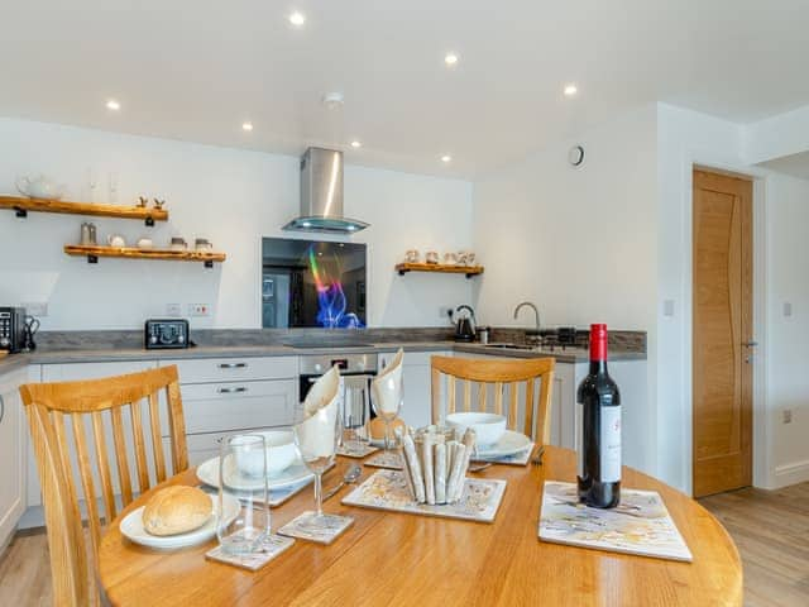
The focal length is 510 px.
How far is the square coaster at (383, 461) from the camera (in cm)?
120.8
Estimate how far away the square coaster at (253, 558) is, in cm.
73.7
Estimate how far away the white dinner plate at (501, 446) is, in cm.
125.2
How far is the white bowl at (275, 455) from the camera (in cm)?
104.3
